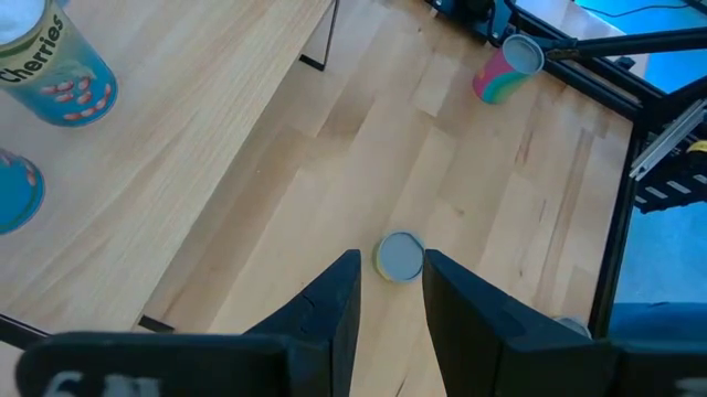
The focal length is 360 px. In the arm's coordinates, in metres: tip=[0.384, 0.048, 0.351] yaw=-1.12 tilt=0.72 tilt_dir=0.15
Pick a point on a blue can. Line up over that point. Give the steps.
Blue can: pixel (17, 192)
Spot straight below the gripper: (291, 310)
Offset right in the image ≈ -0.212 m
Offset up in the image ≈ 0.072 m
Image right, in the arm's axes = (cos(yaw), sin(yaw)) = (cos(-1.12), sin(-1.12)) = (0.436, -0.900)
Image up, in the arm's axes = (-sin(yaw), cos(yaw)) = (0.900, 0.436)
Move = offset right × image right + offset up × image up = -0.212 × (0.436, -0.900) + 0.072 × (0.900, 0.436) = (-0.028, 0.222) m
Target = tip + move = (0.384, 0.048) + (-0.028, 0.222) = (0.356, 0.270) m
Length of the move = √((-0.028)² + 0.222²) = 0.224 m
Already lined up (within 0.02 m)? 0.224 ≥ 0.02, so no
